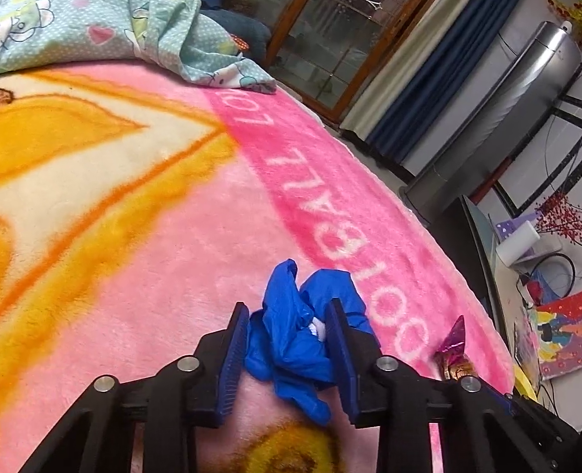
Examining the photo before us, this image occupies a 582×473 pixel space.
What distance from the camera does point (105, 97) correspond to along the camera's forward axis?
0.181 meters

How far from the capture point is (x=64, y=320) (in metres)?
0.082

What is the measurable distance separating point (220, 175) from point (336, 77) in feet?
7.528

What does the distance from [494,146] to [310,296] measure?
1891mm

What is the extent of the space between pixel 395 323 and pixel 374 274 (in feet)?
0.132

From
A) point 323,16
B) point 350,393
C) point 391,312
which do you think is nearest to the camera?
point 350,393

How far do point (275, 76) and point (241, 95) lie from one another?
2.284 meters

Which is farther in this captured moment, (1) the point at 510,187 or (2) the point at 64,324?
(1) the point at 510,187

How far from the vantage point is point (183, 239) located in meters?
0.138

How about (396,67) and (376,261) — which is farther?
(396,67)

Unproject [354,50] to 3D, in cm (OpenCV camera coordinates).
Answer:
(51.8, -148.7, 187.5)

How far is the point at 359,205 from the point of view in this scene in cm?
25.3

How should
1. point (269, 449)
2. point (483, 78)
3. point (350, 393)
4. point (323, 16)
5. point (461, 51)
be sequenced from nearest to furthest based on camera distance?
point (350, 393) < point (269, 449) < point (461, 51) < point (483, 78) < point (323, 16)

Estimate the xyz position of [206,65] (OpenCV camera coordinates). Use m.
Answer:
(-0.096, -0.197, 0.273)

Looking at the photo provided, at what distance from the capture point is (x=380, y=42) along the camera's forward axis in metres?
1.719

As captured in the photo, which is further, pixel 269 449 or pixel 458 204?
pixel 458 204

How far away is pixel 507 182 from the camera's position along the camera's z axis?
144.8 centimetres

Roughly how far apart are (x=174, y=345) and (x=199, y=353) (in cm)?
2.8

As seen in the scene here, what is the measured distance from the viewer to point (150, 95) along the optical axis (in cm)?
21.3

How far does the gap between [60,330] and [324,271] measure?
0.123 m

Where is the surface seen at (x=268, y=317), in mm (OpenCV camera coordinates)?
(-9, 32, 109)

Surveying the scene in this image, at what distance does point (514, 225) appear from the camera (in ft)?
3.447

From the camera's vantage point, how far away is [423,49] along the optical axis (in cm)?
141.0
